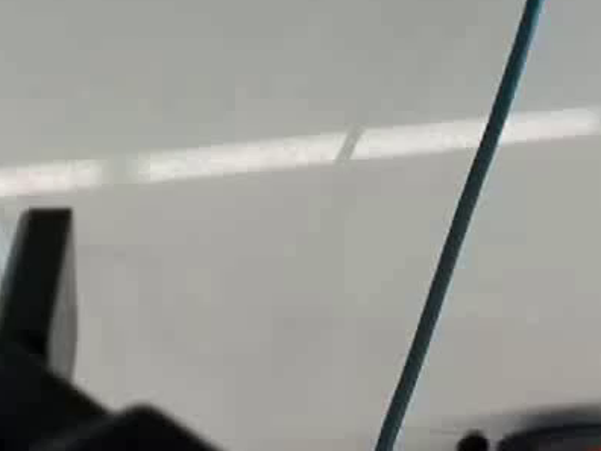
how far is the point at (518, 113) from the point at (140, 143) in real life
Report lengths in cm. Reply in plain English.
Close to 20.6 centimeters.
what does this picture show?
it's a close view of a plain light grey surface with a band of light on it, a slanted teal cord or rod in front, and dark blurry parts along the bottom edge.
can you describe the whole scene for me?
a thin teal cable or rod runs at a slant in front of a plain pale grey surface, which has a bright strip of light across it. blurry black parts stick up at the lower left, probably part of the gripper. there's also a dark, blurry shape at the bottom right that's hard to make out.
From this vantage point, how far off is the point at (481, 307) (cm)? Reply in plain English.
About 66.4 centimeters.
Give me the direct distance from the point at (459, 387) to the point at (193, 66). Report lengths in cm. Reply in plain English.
Estimated: 25.4 centimeters.
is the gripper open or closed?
looks open, but hard to be sure
